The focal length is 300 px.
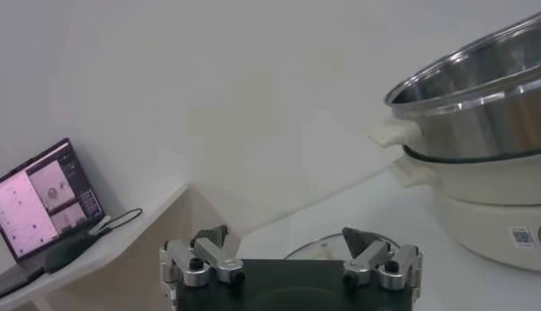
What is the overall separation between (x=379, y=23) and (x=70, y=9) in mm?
743

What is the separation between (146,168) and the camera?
0.815 m

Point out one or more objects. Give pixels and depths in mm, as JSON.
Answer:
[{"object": "laptop", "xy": [42, 204], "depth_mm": 831}]

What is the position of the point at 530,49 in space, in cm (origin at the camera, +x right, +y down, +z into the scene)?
(36.9, -15.0, 41.3)

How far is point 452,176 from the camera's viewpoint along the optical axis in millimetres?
325

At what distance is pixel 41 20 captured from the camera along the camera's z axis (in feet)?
2.472

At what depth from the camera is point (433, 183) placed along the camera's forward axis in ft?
1.171

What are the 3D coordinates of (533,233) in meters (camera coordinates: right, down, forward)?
(0.264, 0.078, 0.290)

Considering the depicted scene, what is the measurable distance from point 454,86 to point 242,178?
1.694ft

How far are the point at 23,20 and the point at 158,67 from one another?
36.6 centimetres

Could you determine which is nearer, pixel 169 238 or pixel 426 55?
pixel 426 55

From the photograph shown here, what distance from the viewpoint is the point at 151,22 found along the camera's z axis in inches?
28.37

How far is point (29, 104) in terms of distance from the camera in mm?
811

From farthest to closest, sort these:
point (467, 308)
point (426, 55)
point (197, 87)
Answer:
1. point (197, 87)
2. point (426, 55)
3. point (467, 308)

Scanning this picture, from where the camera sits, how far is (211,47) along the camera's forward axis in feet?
2.351

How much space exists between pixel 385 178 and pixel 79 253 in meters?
0.673

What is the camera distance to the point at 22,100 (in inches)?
31.95

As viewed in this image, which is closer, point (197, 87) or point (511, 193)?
point (511, 193)
